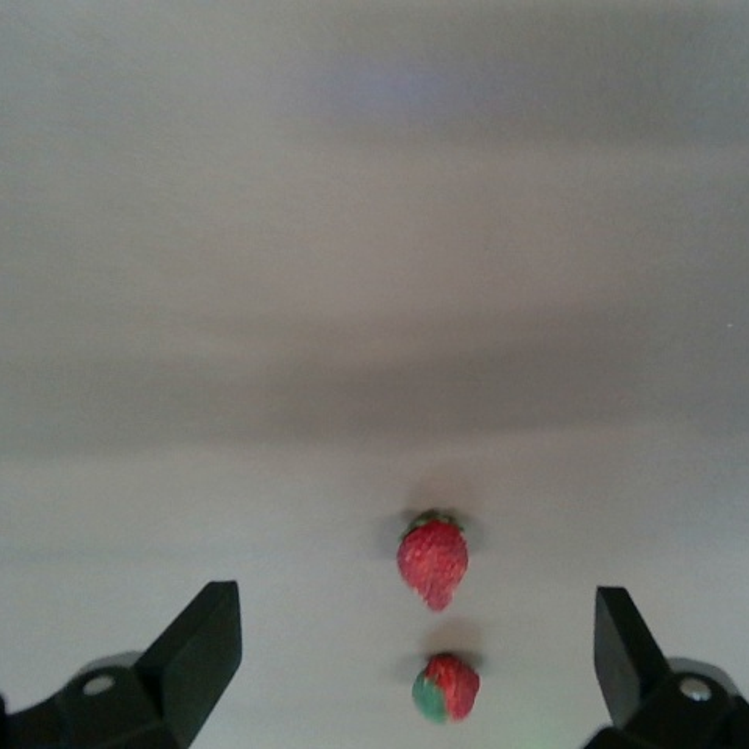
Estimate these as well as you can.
The red strawberry @ (433, 554) appears at a camera distance of 25.1 centimetres.
From the image, the width of the red strawberry @ (433, 554) is estimated at 2.8 centimetres.
